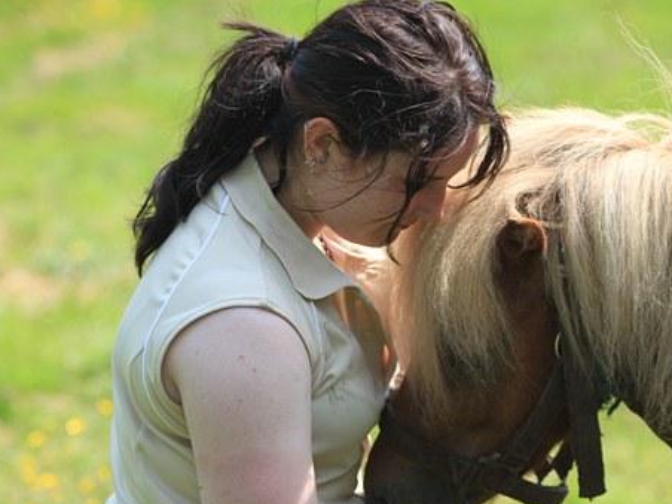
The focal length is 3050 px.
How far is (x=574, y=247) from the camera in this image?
4.76 meters

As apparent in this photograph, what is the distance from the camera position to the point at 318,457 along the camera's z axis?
16.0 feet

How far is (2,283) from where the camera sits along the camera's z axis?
13736 mm

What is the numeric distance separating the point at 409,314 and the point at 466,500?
0.37 metres

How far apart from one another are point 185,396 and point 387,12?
69 centimetres

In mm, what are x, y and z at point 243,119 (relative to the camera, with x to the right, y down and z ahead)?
(-146, -208, 4792)

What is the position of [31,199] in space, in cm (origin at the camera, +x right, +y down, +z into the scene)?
(-160, -27, 1609)

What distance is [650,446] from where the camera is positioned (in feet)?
35.0

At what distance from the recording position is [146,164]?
17.3m

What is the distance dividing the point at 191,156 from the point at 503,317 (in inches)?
22.9

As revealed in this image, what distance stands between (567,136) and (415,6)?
532 mm

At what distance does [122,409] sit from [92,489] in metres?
4.71

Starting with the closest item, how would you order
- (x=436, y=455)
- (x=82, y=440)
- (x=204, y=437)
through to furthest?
(x=204, y=437) < (x=436, y=455) < (x=82, y=440)

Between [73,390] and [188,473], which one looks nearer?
[188,473]

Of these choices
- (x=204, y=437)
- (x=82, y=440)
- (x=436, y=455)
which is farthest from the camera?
(x=82, y=440)

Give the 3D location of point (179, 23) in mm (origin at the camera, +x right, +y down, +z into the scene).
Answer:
(-1201, -1753, 23347)

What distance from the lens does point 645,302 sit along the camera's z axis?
15.6ft

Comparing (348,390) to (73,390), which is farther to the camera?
(73,390)

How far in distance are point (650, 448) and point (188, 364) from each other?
21.2 ft

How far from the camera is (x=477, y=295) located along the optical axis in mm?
4806

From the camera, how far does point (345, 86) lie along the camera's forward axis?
4523mm

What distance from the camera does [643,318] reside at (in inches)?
188

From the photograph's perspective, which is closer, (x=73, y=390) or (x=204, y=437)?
(x=204, y=437)
